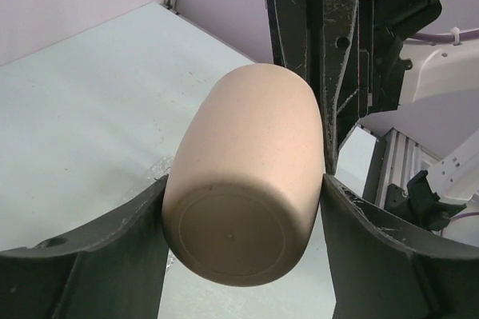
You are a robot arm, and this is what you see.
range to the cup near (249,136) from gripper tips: 4 cm
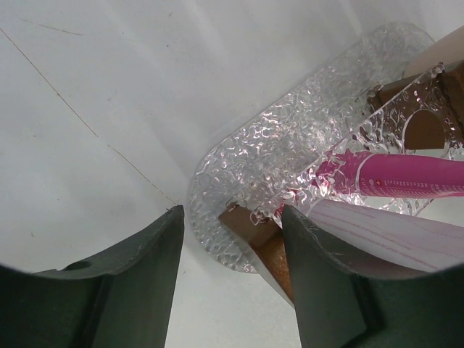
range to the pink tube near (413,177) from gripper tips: 10 cm
